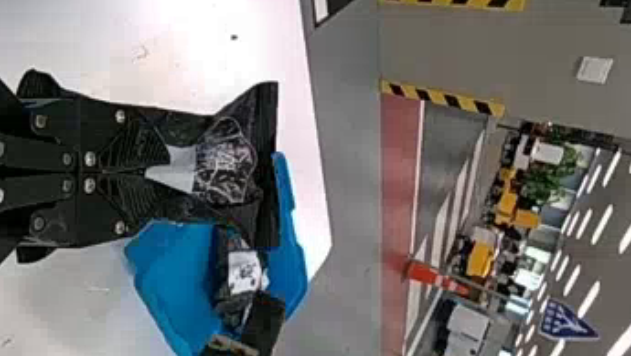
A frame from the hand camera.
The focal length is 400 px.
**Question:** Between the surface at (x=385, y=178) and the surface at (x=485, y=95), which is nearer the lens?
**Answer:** the surface at (x=485, y=95)

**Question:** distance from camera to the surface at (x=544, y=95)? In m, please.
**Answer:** around 2.21 metres

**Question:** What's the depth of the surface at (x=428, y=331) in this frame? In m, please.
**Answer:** around 7.53 metres

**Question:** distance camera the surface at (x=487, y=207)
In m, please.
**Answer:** around 9.28 metres

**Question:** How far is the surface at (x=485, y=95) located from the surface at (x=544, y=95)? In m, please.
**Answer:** around 0.30 metres

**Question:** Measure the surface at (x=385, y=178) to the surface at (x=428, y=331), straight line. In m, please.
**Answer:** around 5.16 metres

